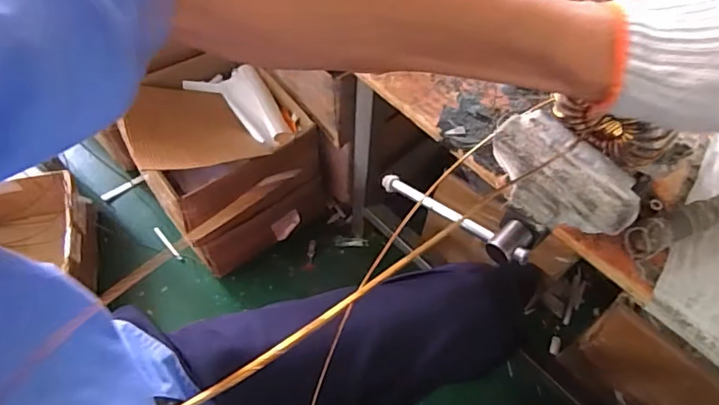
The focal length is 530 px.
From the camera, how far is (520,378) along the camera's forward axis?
110.8cm

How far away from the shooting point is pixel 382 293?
55.7 centimetres

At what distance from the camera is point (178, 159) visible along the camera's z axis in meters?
0.959

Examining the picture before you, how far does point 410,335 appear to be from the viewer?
532mm

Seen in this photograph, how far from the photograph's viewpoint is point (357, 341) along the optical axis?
52.3 centimetres

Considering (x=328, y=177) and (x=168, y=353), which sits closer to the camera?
(x=168, y=353)

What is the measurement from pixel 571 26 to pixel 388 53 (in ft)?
0.297

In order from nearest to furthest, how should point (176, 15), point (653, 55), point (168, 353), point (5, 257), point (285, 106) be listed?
point (653, 55) → point (176, 15) → point (5, 257) → point (168, 353) → point (285, 106)

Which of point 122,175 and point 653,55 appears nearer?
point 653,55

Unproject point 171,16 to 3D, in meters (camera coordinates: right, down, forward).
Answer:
(-0.094, -0.093, 0.268)

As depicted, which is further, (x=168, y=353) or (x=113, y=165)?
(x=113, y=165)

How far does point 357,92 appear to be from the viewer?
889 millimetres

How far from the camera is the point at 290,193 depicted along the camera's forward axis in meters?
1.146

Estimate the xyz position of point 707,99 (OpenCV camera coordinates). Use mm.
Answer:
(158, -47, 237)

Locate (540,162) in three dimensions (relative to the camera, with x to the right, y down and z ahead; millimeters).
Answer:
(124, -27, 361)

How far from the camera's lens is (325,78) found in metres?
0.908

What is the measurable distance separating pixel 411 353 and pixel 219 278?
82.0cm

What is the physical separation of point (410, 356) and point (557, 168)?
10.42 inches

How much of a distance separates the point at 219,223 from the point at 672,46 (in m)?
0.945

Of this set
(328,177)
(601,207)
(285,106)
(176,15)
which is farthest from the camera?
(328,177)

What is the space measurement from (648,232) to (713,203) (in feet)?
0.235

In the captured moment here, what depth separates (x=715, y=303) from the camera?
0.431 meters

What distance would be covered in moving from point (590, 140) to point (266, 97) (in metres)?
0.870
